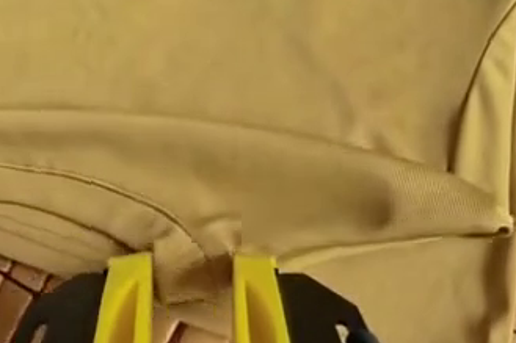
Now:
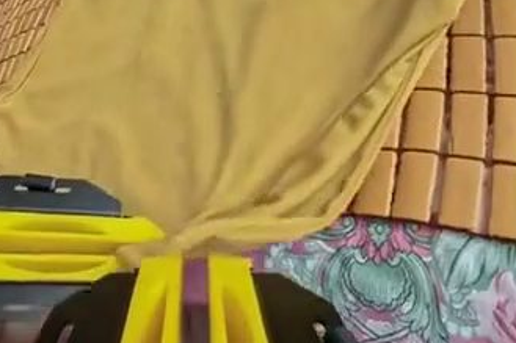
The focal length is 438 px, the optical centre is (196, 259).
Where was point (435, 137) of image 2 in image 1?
out of view
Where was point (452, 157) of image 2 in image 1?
out of view
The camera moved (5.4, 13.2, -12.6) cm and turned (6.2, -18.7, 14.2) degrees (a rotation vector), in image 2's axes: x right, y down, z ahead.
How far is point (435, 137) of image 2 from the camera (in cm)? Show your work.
In image 1: out of view, so can't triangulate
Depth ≈ 20.2 cm
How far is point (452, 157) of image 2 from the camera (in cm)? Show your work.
In image 1: out of view, so can't triangulate
Depth ≈ 19.6 cm
